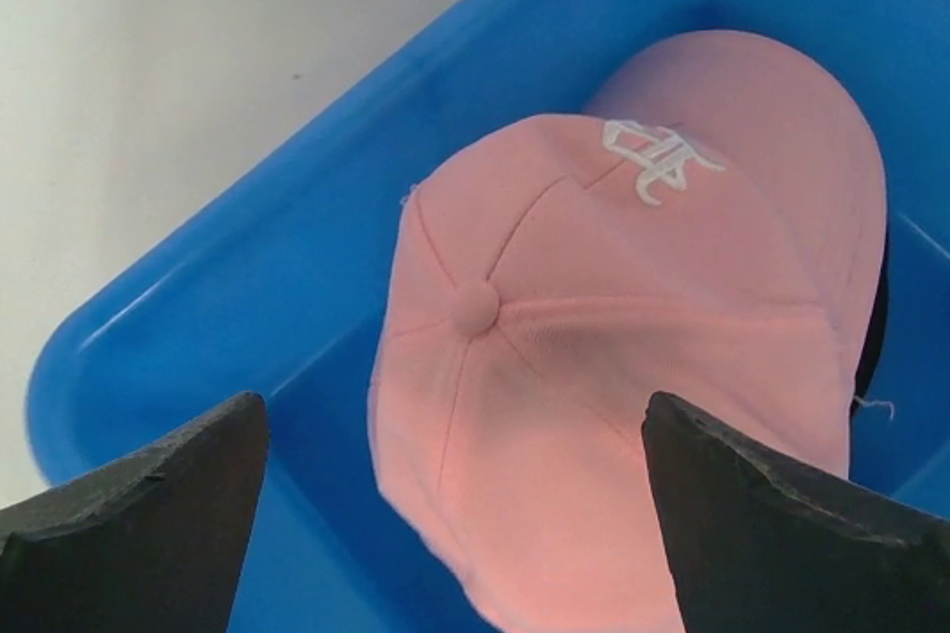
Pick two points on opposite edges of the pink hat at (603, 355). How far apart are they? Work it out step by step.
Real size ~ 14.2 cm
Endpoints: (386, 320), (850, 395)
Apparent size = sqrt((850 - 386)**2 + (395 - 320)**2) = 470 px
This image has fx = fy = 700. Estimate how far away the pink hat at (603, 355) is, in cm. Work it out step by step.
Distance from the camera = focal length * real size / apparent size = 700 * 14.2 / 470 = 21.1 cm
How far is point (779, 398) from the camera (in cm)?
19.3
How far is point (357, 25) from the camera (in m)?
0.41
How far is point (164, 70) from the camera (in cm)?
41.6
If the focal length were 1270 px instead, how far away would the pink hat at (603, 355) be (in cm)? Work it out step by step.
Distance from the camera = focal length * real size / apparent size = 1270 * 14.2 / 470 = 38.4 cm
